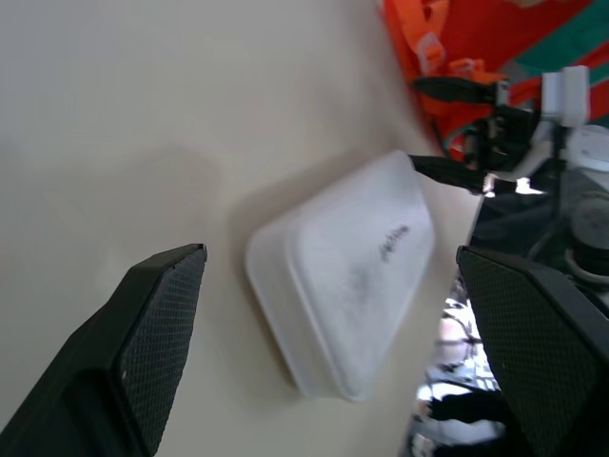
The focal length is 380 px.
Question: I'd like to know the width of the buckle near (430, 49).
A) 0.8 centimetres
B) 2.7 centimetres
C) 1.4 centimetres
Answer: B

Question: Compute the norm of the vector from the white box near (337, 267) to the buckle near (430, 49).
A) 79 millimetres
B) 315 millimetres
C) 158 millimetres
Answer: B

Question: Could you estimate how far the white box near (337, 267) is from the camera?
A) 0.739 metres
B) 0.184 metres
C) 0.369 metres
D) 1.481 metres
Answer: B

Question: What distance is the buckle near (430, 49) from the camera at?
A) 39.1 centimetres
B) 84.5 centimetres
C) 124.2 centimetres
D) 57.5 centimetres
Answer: A

